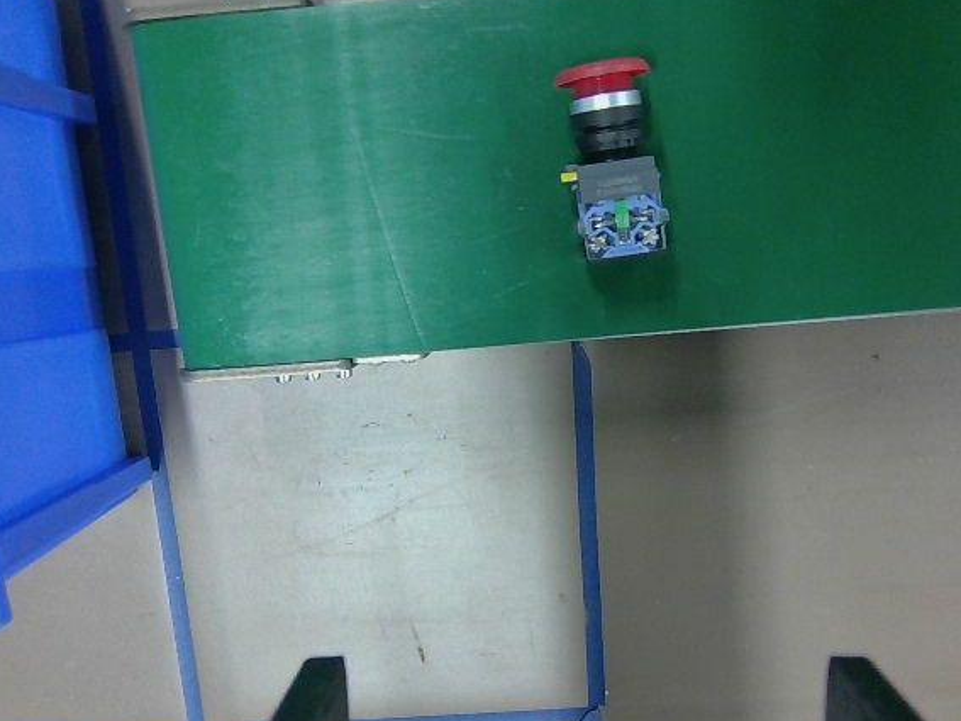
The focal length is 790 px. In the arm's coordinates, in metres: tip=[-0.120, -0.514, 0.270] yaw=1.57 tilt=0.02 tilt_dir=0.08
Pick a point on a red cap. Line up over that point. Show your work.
Red cap: pixel (614, 73)
Where the gripper would land: (558, 425)
Error right in the image ≈ 0.025 m
Error up in the image ≈ 0.165 m
Image right, in the arm's axes = (cos(yaw), sin(yaw)) = (cos(1.57), sin(1.57)) = (0.001, 1.000)
Image up, in the arm's axes = (-sin(yaw), cos(yaw)) = (-1.000, 0.001)
Move = error right · image right + error up · image up = 0.025 · (0.001, 1.000) + 0.165 · (-1.000, 0.001) = (-0.165, 0.025) m
Goal = tip + move = (-0.120, -0.514) + (-0.165, 0.025) = (-0.285, -0.489) m
Length of the move = √((-0.165)² + 0.025²) = 0.167 m
Lined up before the move (within 0.02 m)? 0.167 ≥ 0.02, so no
